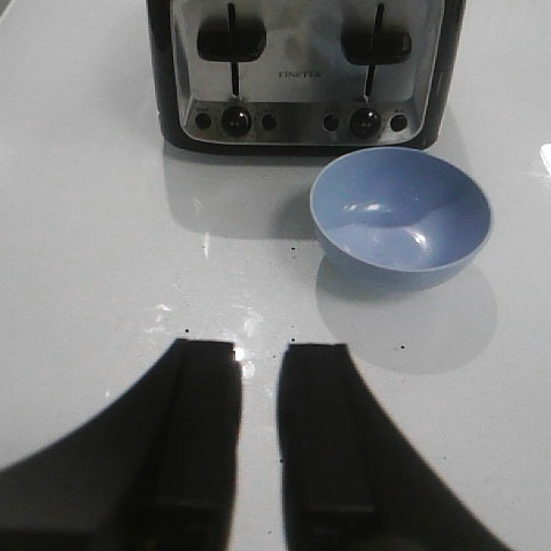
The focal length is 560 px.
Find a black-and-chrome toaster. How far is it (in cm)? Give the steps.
Pixel: (324, 77)
Edges: (155, 77), (449, 77)
Size in pixels = 449 − 155 = 294 px
Actual size ≈ 25.0 cm
Depth = focal length × actual size / size in pixels = 560 × 25.0 / 294 = 47.6 cm
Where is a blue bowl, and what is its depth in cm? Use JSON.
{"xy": [403, 220], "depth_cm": 48.0}
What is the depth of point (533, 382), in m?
0.39
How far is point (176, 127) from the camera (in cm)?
52.0
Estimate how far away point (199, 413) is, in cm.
8.9
